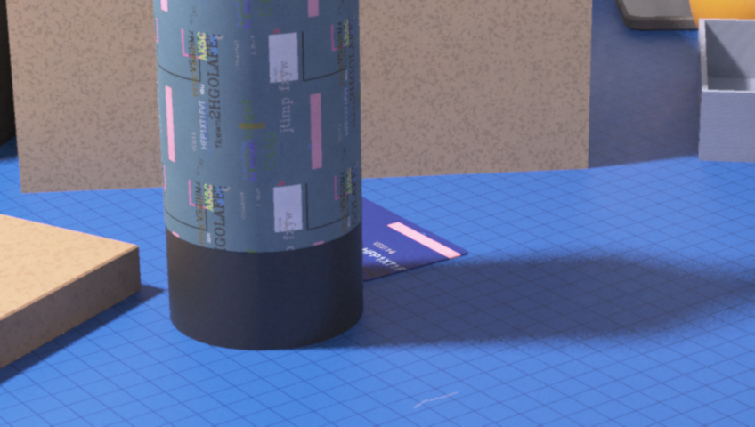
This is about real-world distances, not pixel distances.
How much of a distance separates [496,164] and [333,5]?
231mm

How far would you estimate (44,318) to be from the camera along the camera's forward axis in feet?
2.595

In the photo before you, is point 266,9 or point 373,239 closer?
point 266,9

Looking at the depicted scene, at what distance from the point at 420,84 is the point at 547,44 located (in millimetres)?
60

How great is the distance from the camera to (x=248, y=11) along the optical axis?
2.428 feet

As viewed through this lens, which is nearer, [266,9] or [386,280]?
[266,9]

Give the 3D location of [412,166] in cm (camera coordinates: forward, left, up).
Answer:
(96.4, -1.6, 2.1)

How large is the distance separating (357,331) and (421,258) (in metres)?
0.076

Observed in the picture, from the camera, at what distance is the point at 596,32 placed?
1.185m

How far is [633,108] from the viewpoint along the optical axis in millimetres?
1054

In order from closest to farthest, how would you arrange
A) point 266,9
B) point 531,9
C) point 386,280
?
point 266,9 → point 386,280 → point 531,9

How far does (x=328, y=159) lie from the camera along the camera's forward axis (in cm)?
77.1

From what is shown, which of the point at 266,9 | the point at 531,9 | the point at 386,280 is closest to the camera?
the point at 266,9

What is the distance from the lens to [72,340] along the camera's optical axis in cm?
79.8

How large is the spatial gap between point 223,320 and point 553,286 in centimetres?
14.0

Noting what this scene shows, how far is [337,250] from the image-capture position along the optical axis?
2.583 feet

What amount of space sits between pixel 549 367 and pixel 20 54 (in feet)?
0.982

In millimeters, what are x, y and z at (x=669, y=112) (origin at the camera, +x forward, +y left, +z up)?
(1048, -146, 51)

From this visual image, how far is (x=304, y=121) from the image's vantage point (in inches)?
29.90

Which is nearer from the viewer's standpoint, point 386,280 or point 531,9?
point 386,280

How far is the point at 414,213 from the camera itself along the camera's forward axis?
921mm

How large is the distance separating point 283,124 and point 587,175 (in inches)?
9.62

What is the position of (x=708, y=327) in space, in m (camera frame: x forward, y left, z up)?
(0.802, -0.126, -0.044)
